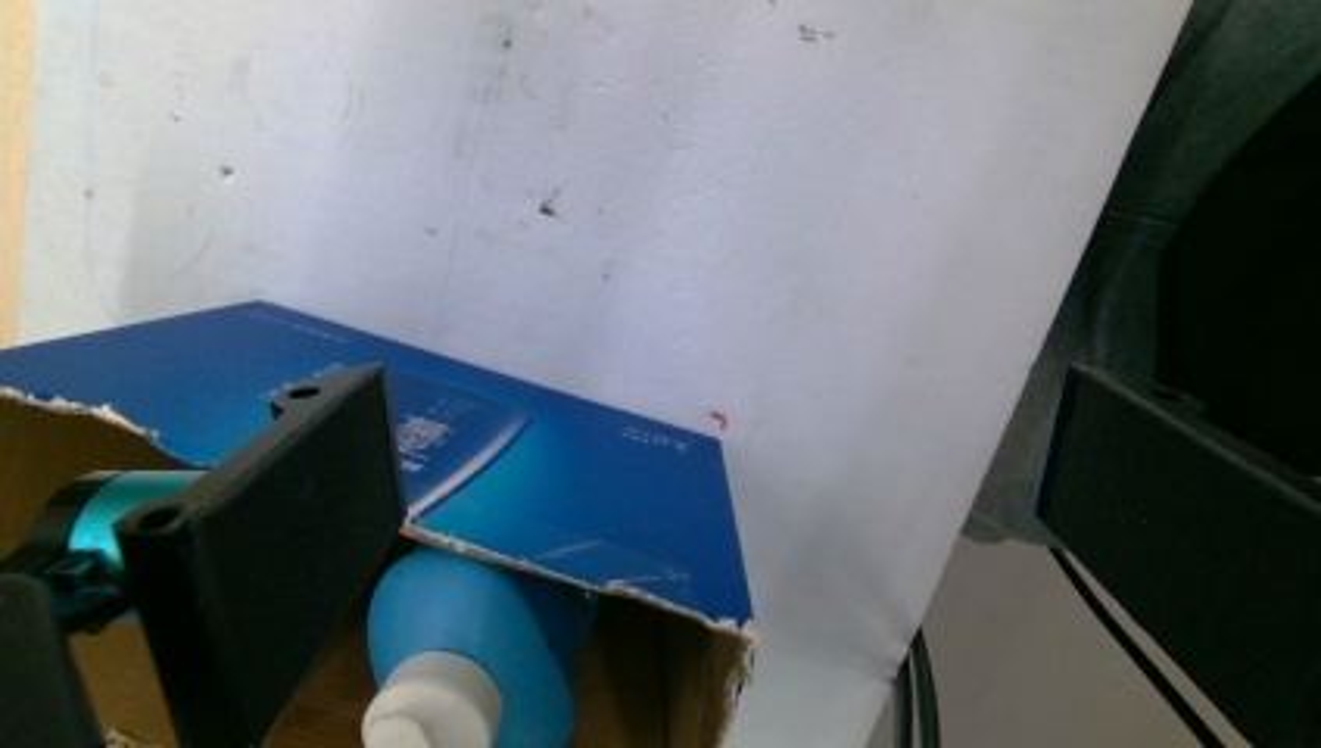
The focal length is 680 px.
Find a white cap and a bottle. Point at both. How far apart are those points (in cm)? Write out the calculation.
White cap: at (434, 709), depth: about 16.6 cm
Bottle: at (478, 628), depth: about 18.6 cm
Gap in the image plane: about 1.4 cm
Depth gap = 18.6 - 16.6 = 2.0 cm
Distance = sqrt(gap in the image plane^2 + depth gap^2) = sqrt(1.4^2 + 2.0^2) = 2.4 cm
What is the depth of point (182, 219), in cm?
32.8
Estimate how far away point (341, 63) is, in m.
0.31
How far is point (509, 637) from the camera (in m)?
0.19
